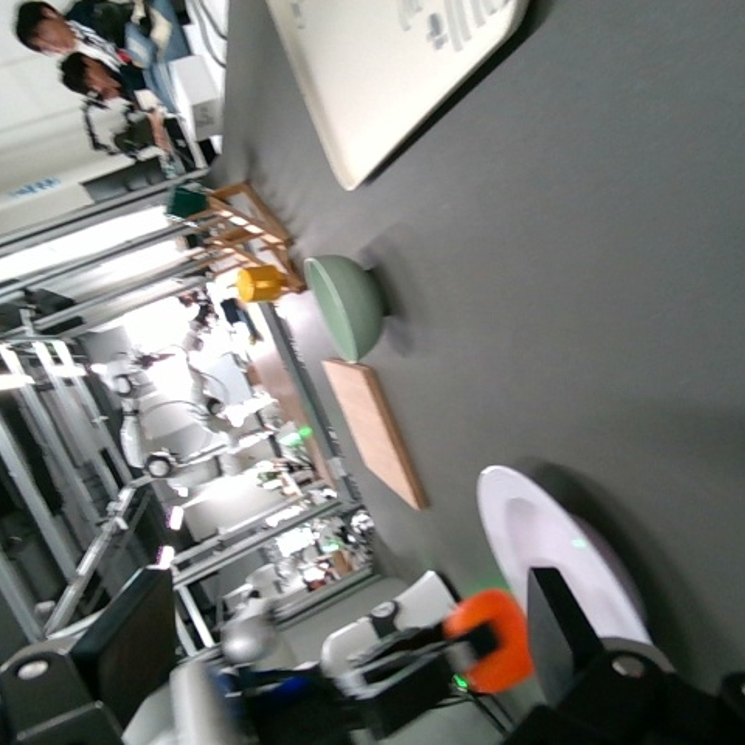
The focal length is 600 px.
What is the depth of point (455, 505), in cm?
75.5
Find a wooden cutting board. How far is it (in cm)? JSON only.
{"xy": [354, 384], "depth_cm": 96.9}
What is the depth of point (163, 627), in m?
0.14
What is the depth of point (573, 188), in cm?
30.2
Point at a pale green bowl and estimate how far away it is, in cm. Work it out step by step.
Location: (348, 294)
Endpoints: (331, 257), (371, 348)
Span in pixels = √((371 - 331)² + (348 - 257)²) = 99 px
Actual span ≈ 11.2 cm
Depth = focal length × actual span / span in pixels = 600 × 11.2 / 99 = 67.9 cm
